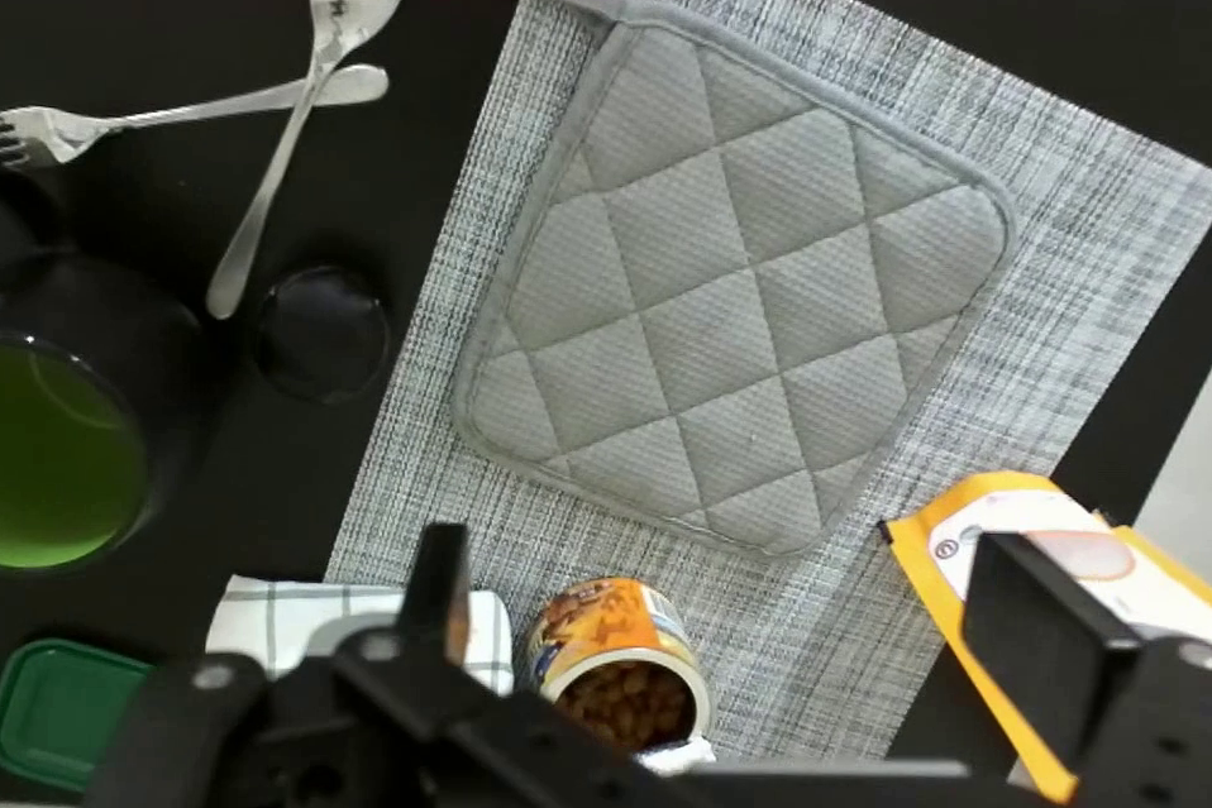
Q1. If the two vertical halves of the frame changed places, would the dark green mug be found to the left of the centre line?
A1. no

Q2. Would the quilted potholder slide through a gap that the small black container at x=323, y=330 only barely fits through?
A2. no

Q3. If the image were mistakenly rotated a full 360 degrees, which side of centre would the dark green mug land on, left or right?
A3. left

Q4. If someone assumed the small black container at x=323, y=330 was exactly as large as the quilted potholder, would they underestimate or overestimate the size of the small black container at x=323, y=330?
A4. overestimate

